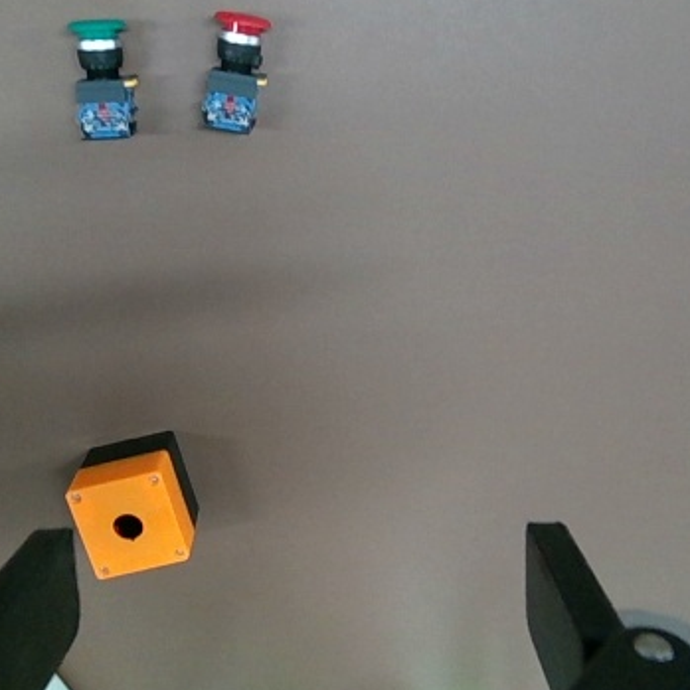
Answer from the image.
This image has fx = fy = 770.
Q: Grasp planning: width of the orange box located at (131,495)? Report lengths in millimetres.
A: Approximately 89 millimetres.
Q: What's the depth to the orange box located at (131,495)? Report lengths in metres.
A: 0.556 metres, roughly.
